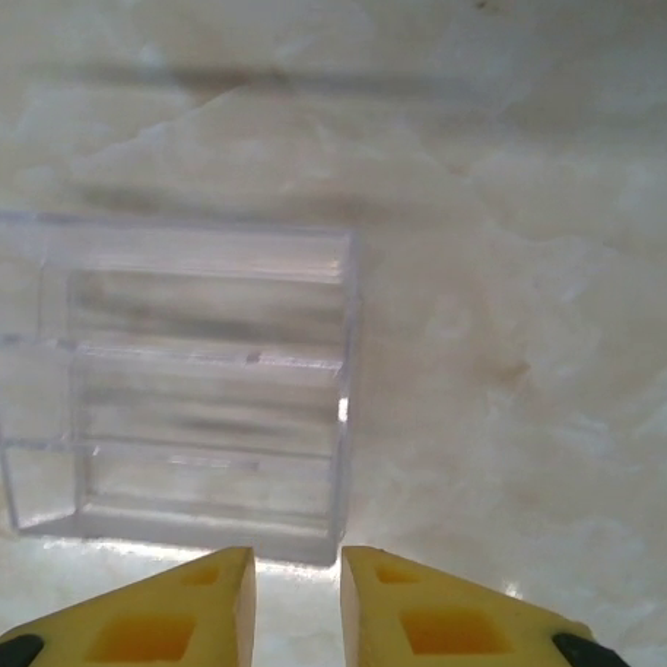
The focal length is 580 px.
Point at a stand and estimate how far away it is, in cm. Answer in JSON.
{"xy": [171, 387], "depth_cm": 21.5}
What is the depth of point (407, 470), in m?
0.212
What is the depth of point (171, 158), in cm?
19.8
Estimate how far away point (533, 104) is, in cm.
18.3
